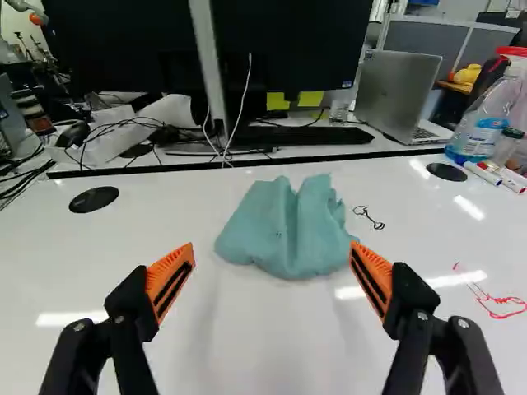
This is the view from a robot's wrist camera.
Input: If the camera swivels sideways, in which direction, left or right, does the black monitor near (125, 45) get centred before it is lost?
Output: Left
Input: With 12 o'clock as straight ahead, which is closer to the direction of the laptop near (396, 82) for a viewer at the camera looking where it looks: 3 o'clock or 9 o'clock?
Output: 3 o'clock
Input: For someone being photographed and looking back at this camera, is the laptop near (396, 82) on their left or right?
Output: Left
